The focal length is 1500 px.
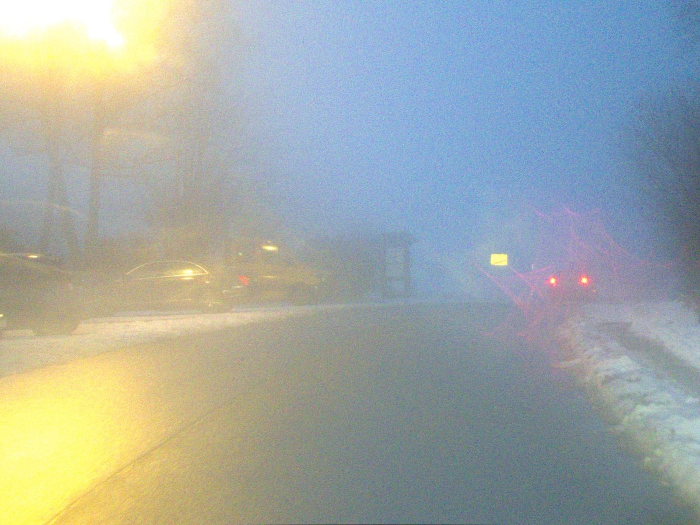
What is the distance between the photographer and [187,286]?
127 feet

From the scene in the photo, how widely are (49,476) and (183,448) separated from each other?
1560 mm

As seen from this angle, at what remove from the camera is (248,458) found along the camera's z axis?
35.2 feet

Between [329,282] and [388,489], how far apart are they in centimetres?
3915

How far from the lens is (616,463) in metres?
10.7

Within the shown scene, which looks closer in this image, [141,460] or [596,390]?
[141,460]

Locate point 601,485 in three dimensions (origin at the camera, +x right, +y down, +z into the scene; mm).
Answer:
(1630, 1434, 9695)

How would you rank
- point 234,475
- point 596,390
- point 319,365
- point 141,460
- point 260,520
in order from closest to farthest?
point 260,520, point 234,475, point 141,460, point 596,390, point 319,365

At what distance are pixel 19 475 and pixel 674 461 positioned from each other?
439cm

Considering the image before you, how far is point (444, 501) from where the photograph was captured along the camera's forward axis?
905 centimetres

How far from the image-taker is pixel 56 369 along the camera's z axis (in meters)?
18.9

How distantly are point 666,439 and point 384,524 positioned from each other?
3.44 metres

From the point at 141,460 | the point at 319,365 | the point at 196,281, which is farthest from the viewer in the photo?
the point at 196,281

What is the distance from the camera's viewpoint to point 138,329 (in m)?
27.2

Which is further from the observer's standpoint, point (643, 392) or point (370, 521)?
point (643, 392)

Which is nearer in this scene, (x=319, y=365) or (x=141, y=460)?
(x=141, y=460)

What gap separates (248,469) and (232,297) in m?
28.6

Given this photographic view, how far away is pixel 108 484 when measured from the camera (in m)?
9.52

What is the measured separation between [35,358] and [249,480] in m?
10.1

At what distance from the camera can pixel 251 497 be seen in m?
9.07

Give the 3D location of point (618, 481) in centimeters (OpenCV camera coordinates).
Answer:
(175, 143, 978)

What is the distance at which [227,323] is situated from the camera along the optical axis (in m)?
30.0

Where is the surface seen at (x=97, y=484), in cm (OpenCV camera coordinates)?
(-161, 140, 957)
